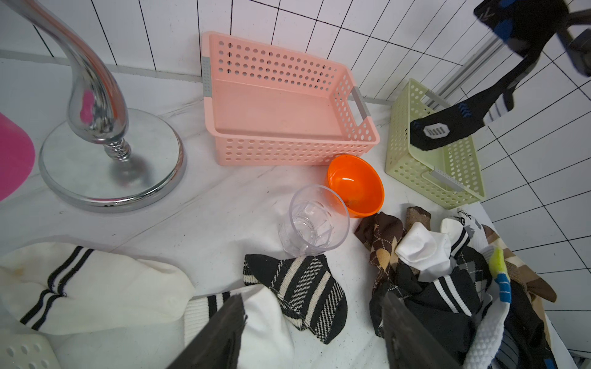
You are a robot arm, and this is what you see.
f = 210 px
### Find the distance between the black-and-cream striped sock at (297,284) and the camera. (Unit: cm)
27.1

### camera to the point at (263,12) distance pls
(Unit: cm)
36.8

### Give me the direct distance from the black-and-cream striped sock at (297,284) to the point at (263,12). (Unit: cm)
42.5

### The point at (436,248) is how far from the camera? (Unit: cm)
34.9

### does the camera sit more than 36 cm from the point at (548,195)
yes

